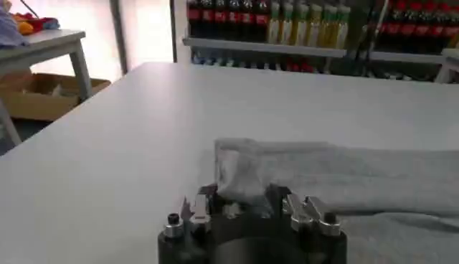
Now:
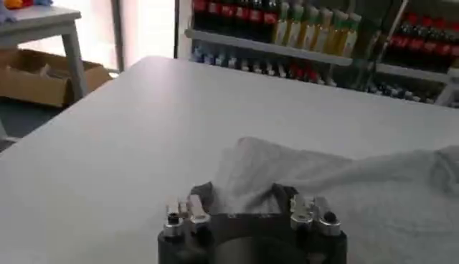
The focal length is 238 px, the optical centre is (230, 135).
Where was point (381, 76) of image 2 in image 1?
[376, 64]
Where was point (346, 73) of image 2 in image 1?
[342, 65]
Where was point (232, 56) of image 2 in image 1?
[229, 59]
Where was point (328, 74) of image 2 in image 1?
[324, 68]
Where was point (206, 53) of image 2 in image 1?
[205, 59]
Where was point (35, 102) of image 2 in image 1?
[49, 120]
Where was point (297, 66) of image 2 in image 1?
[293, 62]
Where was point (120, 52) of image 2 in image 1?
[125, 66]
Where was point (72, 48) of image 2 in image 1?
[79, 65]
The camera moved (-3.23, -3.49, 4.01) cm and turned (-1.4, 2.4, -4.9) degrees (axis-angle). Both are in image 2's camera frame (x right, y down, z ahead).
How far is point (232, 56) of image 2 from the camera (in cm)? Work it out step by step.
In image 1: (229, 59)
Lens distortion: small
With the camera's turn undone = (229, 59) rotated by (1.4, -2.4, 4.9) degrees = (226, 52)
Parallax in x = 226 − 232 = -6 px, too small to triangulate
Estimated depth ≈ 128.6 cm
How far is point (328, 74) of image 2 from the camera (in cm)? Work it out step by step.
In image 1: (324, 68)
Lens distortion: small
With the camera's turn undone = (324, 68) rotated by (1.4, -2.4, 4.9) degrees = (319, 71)
Parallax in x = 319 − 328 = -9 px, too small to triangulate
Estimated depth ≈ 131.7 cm
